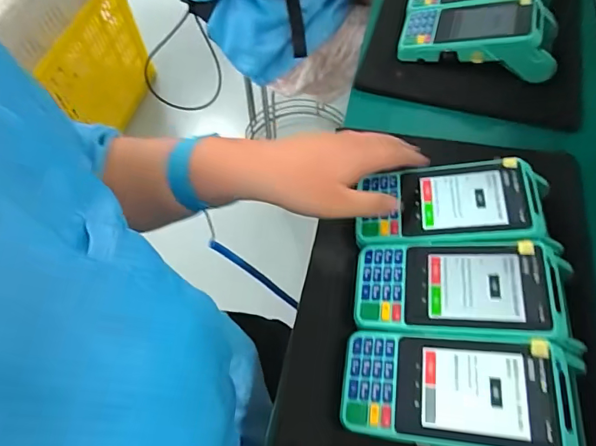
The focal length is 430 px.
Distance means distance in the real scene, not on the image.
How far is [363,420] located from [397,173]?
0.21m

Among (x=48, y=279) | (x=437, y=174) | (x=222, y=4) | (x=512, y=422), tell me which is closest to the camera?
(x=48, y=279)

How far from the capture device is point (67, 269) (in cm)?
18.5

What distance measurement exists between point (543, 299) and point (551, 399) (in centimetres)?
6.7

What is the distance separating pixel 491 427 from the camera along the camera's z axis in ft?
0.92

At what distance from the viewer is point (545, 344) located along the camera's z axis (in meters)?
0.29

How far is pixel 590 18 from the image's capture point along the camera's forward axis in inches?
20.96

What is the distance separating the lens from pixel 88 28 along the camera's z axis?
1.25 meters

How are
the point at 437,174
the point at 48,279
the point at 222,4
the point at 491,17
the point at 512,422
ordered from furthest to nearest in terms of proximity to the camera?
the point at 222,4, the point at 491,17, the point at 437,174, the point at 512,422, the point at 48,279

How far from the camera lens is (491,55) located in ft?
1.56

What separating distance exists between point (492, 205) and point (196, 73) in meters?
1.40

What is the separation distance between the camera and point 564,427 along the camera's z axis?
0.27 meters

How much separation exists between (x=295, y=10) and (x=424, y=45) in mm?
311

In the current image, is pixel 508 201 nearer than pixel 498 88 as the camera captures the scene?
Yes

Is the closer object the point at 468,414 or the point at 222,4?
the point at 468,414

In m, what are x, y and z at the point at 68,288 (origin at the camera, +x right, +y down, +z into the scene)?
(-0.096, 0.028, 0.182)

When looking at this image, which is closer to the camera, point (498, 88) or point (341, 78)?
point (498, 88)

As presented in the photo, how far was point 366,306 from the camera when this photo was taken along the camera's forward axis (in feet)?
1.14

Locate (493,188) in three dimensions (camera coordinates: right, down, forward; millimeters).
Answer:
(166, -29, 365)

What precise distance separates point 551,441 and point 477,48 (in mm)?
388

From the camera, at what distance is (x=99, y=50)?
1325mm

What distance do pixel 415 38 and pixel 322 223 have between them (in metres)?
0.27

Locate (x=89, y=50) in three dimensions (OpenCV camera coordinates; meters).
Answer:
(-0.627, -0.519, 1.290)
